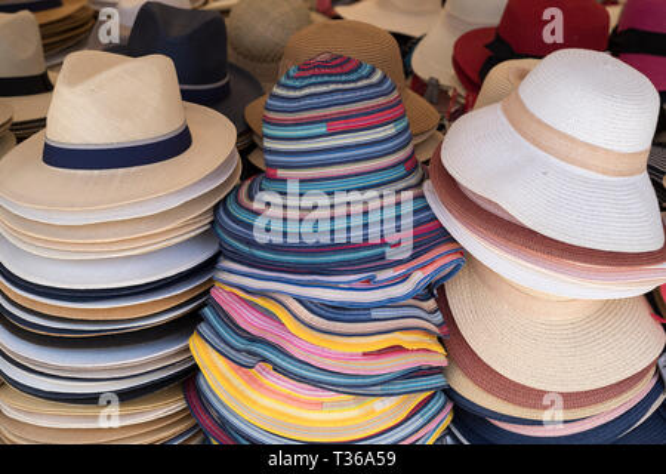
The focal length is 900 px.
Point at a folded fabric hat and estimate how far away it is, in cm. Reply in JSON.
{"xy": [304, 408], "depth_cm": 106.4}
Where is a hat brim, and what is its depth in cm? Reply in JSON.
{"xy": [410, 104], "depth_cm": 143.6}
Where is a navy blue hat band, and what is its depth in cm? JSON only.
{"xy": [119, 153], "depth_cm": 110.2}
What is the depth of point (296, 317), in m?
1.057
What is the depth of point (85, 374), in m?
1.134
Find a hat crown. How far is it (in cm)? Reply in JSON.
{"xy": [335, 117], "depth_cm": 105.1}
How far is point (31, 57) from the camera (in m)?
1.433
